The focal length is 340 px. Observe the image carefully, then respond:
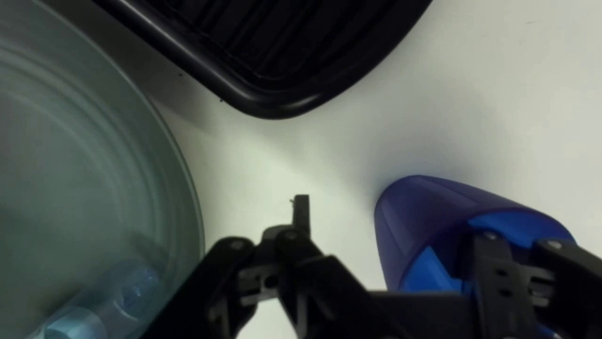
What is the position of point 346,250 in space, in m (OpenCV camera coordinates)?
(0.029, 0.052, 0.226)

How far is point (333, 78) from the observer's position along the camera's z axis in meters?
0.165

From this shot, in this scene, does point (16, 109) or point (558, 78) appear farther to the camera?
point (558, 78)

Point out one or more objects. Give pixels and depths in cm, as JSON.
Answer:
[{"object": "black ribbed tray", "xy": [282, 101], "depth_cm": 16.3}]

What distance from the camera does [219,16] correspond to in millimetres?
175

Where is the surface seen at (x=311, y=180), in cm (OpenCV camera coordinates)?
(0.6, 0.6, 20.8)

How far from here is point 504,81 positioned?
198 mm

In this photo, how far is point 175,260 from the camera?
203 mm

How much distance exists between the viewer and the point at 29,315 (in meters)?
0.216

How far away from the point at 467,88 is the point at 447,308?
0.483 feet

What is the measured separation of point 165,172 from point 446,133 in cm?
16.1

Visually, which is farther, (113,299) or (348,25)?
(113,299)

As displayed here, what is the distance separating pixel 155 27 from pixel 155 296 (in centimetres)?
15.1

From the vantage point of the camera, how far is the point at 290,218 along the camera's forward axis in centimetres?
21.5

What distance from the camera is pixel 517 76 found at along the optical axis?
19.8cm

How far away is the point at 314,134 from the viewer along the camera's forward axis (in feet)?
0.654

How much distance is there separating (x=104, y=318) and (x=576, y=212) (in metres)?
0.306
